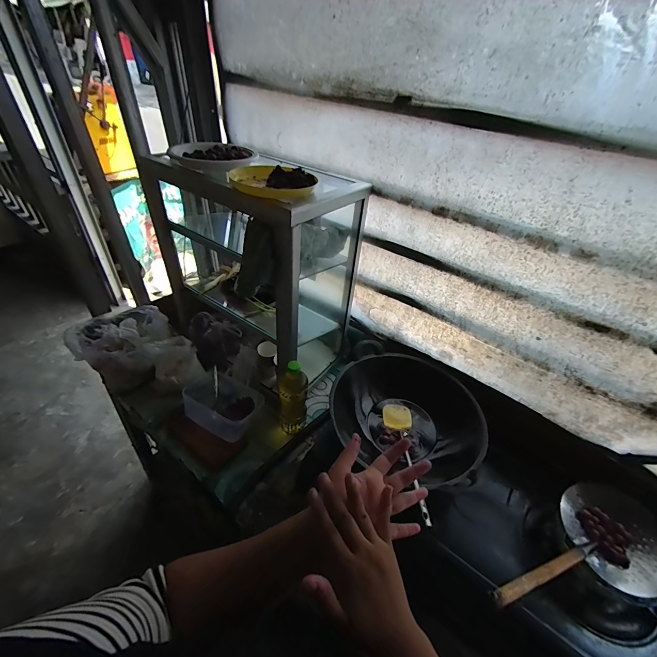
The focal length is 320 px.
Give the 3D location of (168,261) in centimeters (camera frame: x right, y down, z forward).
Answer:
(-50.1, -21.1, 99.4)

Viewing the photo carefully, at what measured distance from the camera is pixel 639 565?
0.56 metres

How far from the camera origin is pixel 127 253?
221.6cm

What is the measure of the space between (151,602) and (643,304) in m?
0.82

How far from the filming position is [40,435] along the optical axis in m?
1.57

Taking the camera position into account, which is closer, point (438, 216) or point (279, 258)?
point (279, 258)

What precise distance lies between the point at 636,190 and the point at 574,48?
233 mm

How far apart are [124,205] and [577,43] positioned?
2.46 meters

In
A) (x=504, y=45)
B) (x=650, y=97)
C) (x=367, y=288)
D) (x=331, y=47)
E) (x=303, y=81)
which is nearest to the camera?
(x=650, y=97)

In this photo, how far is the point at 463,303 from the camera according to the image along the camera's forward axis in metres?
0.77

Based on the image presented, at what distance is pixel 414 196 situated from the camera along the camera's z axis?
2.355 feet

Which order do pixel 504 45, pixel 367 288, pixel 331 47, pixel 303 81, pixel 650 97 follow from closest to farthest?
1. pixel 650 97
2. pixel 504 45
3. pixel 331 47
4. pixel 303 81
5. pixel 367 288

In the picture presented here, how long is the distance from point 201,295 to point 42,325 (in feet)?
6.63

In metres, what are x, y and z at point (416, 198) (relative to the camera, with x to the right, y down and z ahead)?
(0.198, -0.294, 0.717)

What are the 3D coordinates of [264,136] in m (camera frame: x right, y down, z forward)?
(-0.176, -0.530, 0.879)

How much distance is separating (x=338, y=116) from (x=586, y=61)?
0.46 m

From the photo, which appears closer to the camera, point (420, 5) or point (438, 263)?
point (420, 5)

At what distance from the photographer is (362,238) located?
855mm

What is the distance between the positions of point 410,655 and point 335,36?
0.97 m

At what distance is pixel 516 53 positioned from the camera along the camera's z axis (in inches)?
20.20

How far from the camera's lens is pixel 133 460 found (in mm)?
1476

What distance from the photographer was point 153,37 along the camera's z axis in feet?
2.73

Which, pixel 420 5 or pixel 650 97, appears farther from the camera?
pixel 420 5
